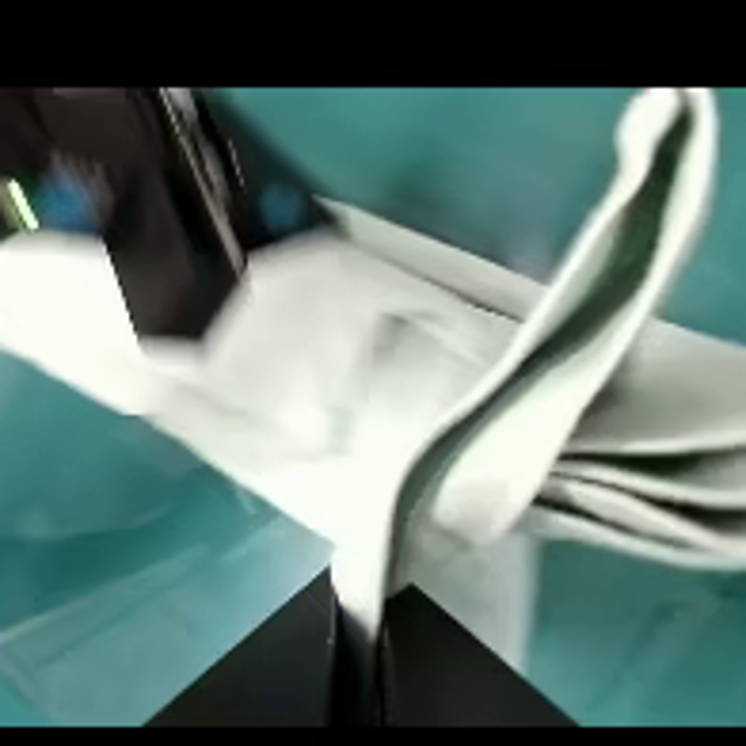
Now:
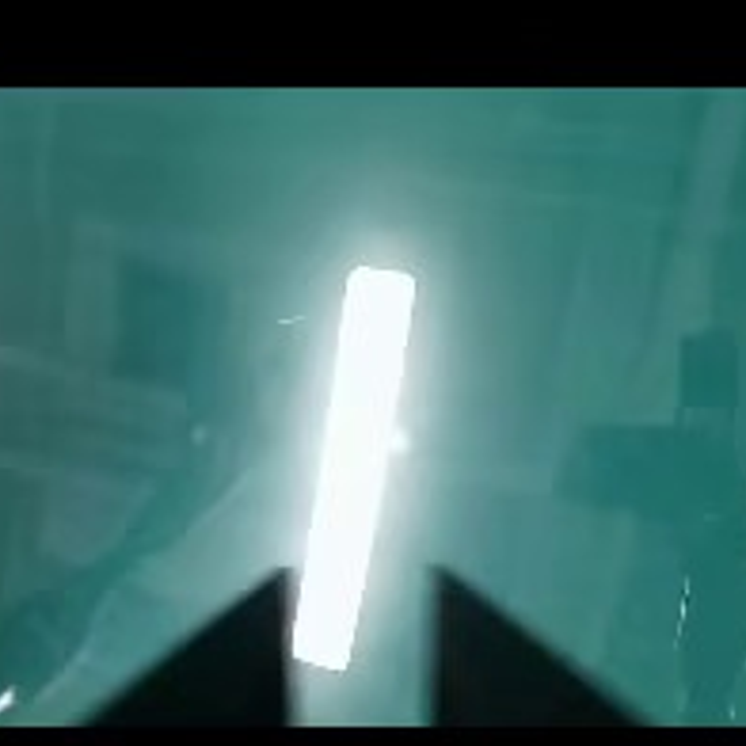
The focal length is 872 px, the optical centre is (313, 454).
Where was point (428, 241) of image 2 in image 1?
out of view
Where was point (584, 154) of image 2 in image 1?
out of view
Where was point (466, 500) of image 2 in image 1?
out of view
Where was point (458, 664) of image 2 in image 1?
on the gripper
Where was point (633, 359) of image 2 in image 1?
out of view
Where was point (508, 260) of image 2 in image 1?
out of view
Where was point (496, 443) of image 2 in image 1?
out of view
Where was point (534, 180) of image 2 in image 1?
out of view
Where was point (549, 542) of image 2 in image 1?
out of view
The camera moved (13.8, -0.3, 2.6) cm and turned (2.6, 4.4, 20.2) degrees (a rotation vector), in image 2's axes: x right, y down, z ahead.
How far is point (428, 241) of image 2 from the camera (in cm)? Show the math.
In image 1: out of view, so can't triangulate
Depth ≈ 34.5 cm
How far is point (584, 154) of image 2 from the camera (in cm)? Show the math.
In image 1: out of view, so can't triangulate
Depth ≈ 32.4 cm
